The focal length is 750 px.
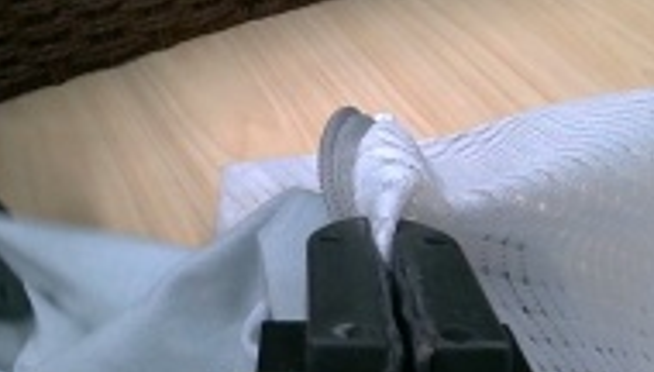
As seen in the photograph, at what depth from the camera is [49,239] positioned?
0.727 ft

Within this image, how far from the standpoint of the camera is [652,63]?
1.150ft

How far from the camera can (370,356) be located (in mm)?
75

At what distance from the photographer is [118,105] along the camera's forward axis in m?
0.348

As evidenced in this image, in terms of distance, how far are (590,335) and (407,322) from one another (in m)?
0.136

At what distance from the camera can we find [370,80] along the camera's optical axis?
35.1 centimetres

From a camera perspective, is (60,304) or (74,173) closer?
(60,304)

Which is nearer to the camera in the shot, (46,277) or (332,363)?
(332,363)

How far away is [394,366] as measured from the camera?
3.10 inches

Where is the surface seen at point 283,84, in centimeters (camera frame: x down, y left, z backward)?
(-4.7, 2.0, -35.1)

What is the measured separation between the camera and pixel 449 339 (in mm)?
75

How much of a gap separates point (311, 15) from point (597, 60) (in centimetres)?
14.1

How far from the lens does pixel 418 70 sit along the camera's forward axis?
1.164ft

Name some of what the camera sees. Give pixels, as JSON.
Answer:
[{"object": "mesh bag", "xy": [641, 242]}]

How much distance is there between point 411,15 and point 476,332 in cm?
32.7

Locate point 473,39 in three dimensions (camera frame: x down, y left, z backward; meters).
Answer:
(-0.071, -0.071, -0.370)

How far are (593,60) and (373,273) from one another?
29.6 centimetres

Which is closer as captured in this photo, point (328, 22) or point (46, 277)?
point (46, 277)
